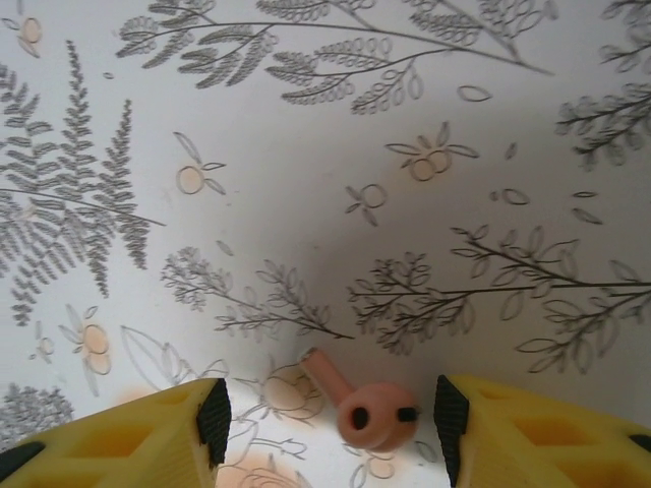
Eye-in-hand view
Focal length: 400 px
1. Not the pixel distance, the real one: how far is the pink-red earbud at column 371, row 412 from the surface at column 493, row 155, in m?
about 0.064 metres
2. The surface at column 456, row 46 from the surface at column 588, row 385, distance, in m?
about 0.078 metres
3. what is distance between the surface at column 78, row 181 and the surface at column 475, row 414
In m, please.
about 0.129 metres
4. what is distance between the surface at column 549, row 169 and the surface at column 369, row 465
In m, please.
about 0.084 metres
